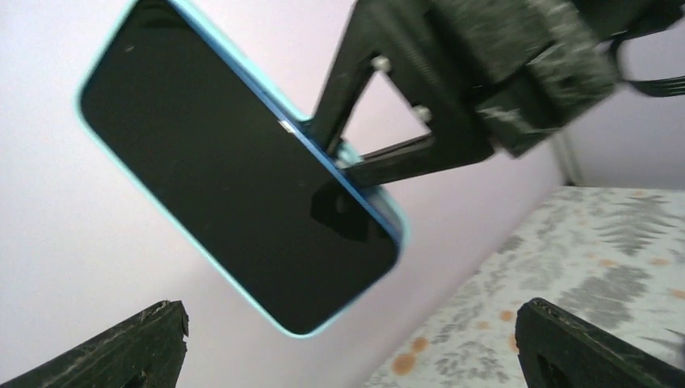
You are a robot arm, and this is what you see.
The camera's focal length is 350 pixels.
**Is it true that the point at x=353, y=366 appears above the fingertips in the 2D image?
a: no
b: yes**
a

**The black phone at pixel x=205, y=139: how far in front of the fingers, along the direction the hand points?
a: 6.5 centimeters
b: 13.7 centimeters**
a

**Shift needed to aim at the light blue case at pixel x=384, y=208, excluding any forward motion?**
1.3 centimeters to the right, 0.8 centimeters up

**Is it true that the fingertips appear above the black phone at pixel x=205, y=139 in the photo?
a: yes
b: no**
b

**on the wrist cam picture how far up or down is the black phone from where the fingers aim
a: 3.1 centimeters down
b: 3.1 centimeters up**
b

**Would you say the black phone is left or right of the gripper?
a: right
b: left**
b

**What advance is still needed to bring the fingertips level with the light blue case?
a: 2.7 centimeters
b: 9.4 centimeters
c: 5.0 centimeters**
c

